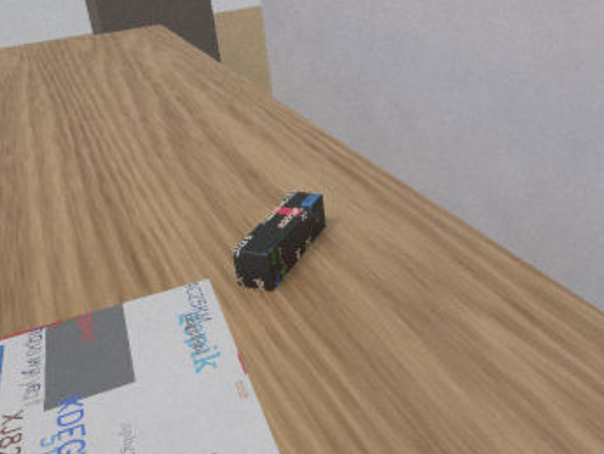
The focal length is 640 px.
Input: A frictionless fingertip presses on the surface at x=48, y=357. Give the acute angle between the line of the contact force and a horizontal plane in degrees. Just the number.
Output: 90
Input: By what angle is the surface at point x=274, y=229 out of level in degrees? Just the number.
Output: 1
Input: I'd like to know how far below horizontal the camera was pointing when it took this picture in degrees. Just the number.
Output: 29
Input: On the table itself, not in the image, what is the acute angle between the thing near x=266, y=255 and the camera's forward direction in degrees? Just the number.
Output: 29
